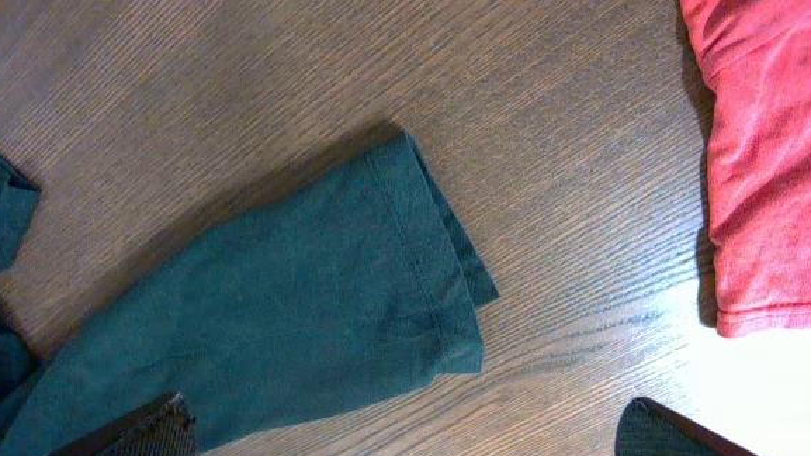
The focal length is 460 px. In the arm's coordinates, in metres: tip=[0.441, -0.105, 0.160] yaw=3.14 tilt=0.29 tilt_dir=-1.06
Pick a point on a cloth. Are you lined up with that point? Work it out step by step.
Cloth: at (776, 47)
Spot straight below the gripper: (448, 265)
Error right in the image ≈ 0.148 m
Error up in the image ≈ 0.107 m
Image right, in the arm's axes = (cos(yaw), sin(yaw)) = (cos(3.14), sin(3.14)) = (-1.000, 0.002)
Image up, in the arm's axes = (-sin(yaw), cos(yaw)) = (-0.002, -1.000)
Move = error right × image right + error up × image up = 0.148 × (-1.000, 0.002) + 0.107 × (-0.002, -1.000) = (-0.148, -0.107) m
Goal = tip + move = (0.441, -0.105) + (-0.148, -0.107) = (0.293, -0.212) m
Distance to move = √((-0.148)² + (-0.107)²) = 0.183 m
Lined up (within 0.02 m)? 0.183 ≥ 0.02, so no
